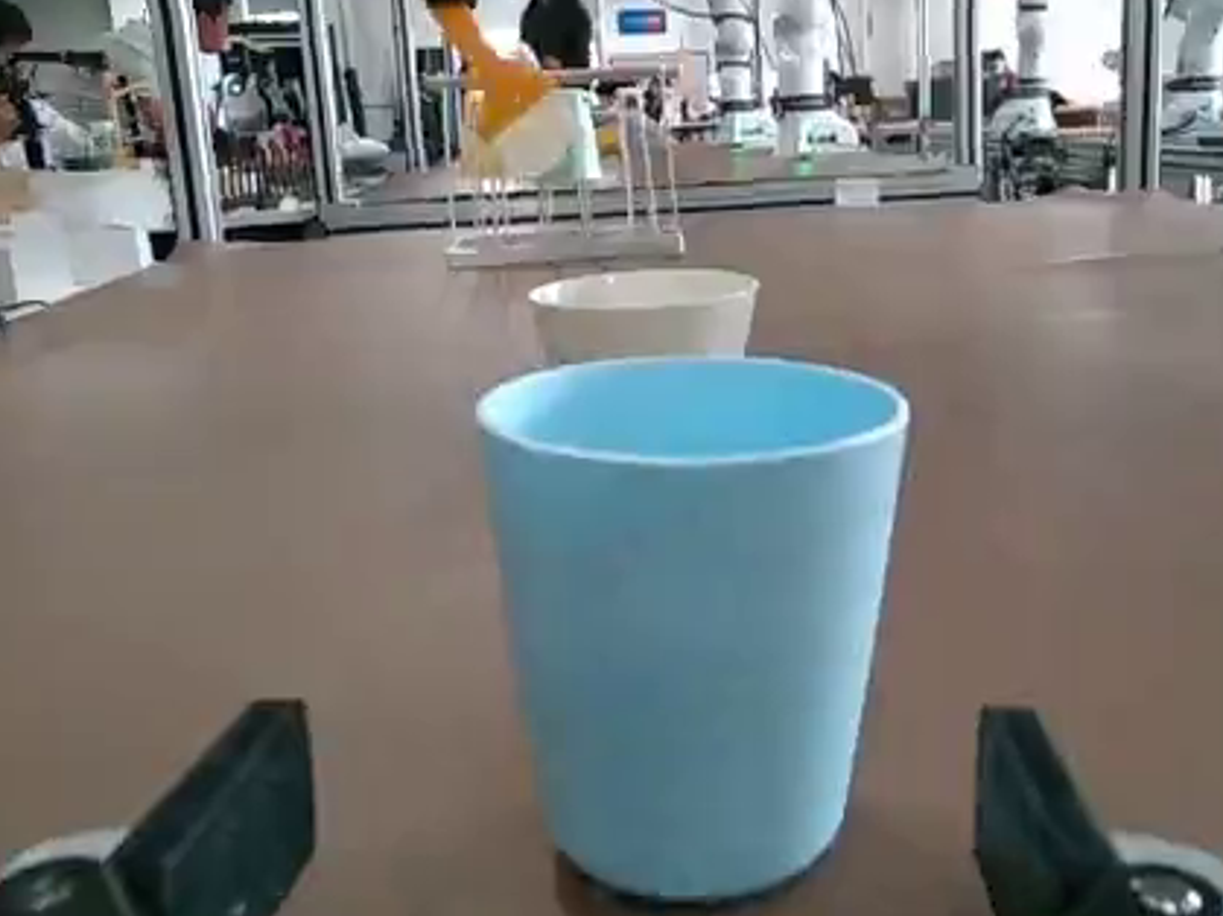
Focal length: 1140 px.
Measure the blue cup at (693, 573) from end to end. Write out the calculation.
Real size ≈ 10.0 cm
Endpoints: (693, 360), (693, 899)
Size in pixels = 899 - 360 = 539 px
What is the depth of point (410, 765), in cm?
24.7
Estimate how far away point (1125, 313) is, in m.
0.699
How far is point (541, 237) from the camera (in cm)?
117.0
